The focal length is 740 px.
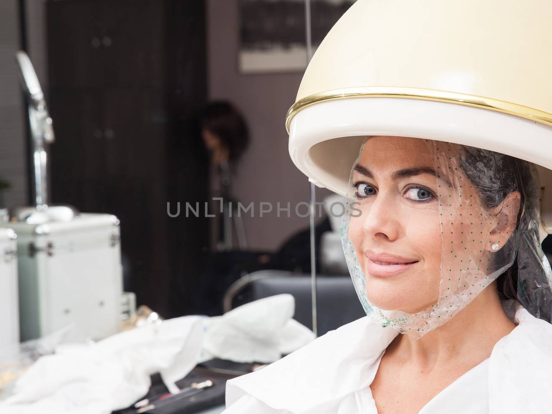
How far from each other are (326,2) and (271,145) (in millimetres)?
369

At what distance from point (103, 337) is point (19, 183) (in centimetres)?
53

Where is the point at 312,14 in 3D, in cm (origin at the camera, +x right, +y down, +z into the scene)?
(9, -47, 180)

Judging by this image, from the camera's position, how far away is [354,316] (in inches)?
70.2

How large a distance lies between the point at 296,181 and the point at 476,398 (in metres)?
0.90

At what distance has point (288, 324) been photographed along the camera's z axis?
1888 millimetres

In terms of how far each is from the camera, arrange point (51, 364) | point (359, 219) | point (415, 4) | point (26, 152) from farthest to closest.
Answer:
point (26, 152), point (51, 364), point (359, 219), point (415, 4)

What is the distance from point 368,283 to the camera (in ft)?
3.47

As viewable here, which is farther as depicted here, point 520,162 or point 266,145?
point 266,145

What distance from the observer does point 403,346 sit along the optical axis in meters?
1.22

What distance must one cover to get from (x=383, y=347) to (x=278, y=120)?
0.78 m

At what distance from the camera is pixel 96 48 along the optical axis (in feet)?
6.66

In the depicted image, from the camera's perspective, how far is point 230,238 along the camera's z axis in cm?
194

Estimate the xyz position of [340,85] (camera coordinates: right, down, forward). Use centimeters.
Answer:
(8, -16, 96)

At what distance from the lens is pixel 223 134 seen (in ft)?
6.28

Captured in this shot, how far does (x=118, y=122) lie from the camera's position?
202cm

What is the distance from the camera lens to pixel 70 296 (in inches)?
82.8

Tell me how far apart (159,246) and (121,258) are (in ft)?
0.42

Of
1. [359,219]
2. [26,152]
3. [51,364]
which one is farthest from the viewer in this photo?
[26,152]

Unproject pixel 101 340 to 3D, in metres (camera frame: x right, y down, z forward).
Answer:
(-0.49, 0.37, 2.06)

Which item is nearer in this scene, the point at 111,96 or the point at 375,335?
the point at 375,335

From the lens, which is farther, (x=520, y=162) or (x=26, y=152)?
(x=26, y=152)

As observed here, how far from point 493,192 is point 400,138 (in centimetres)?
15
